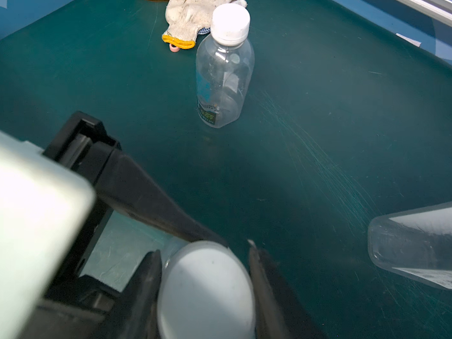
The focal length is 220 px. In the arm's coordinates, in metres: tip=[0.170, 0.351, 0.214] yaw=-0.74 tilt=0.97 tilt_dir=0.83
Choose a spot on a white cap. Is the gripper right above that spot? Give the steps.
White cap: at (204, 295)
Spot straight below the gripper: (199, 265)
Gap right in the image ≈ 0.002 m
Gap up in the image ≈ -0.009 m
Image right, in the arm's axes = (cos(yaw), sin(yaw)) = (cos(-0.74), sin(-0.74)) = (0.738, -0.674)
Image up, in the arm's axes = (-sin(yaw), cos(yaw)) = (0.674, 0.738)
Move = gap right · image right + gap up · image up = 0.002 · (0.738, -0.674) + (-0.009) · (0.674, 0.738) = (-0.005, -0.008) m
Goal = tip + move = (0.170, 0.351) + (-0.005, -0.008) = (0.165, 0.343) m
Distance to move = √((-0.005)² + (-0.008)²) = 0.009 m
Lined up (within 0.02 m)? 0.009 < 0.02, so yes
